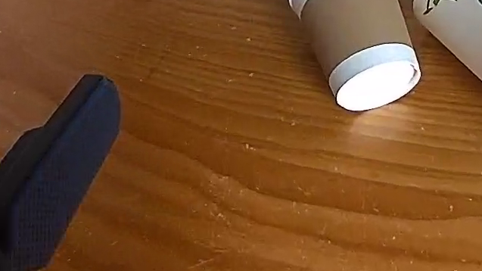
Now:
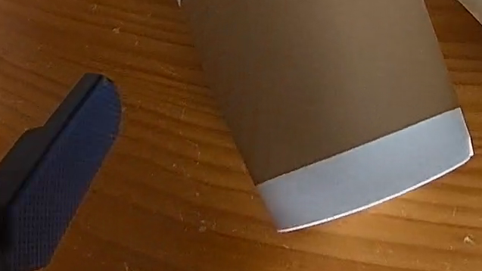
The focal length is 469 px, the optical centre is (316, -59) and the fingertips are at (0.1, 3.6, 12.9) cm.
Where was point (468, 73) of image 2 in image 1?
[430, 59]
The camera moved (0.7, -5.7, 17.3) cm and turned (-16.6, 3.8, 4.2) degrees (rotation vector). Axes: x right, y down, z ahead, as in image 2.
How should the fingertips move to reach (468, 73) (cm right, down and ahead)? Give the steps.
Match in image 1: (430, 59)
Lens distortion: noticeable, but triangulation still works here
With the camera's turn undone = (430, 59) rotated by (16.6, -3.8, -4.2) degrees = (398, -87)
Shift in y = -87 - 73 = -160 px
Pixels from centre = -87 - (-59) = -28 px
Depth = (focal length * move down - pixels from centre * move ahead) / shift = (469 * (-5.7) - (-28) * 17.3) / (-160) = (-2673.3 - (-484.4)) / (-160) = -2188.9 / (-160) = 13.7 cm
Right of the camera ≈ 4.7 cm
Down from the camera ≈ 4.1 cm
From the fingertips = (right, down, depth) - fingertips = (4.7, 4.1, 13.7) - (0.1, 3.6, 12.9) = (4.6, 0.5, 0.8) cm
Would the fingertips close on that exact spot? maybe
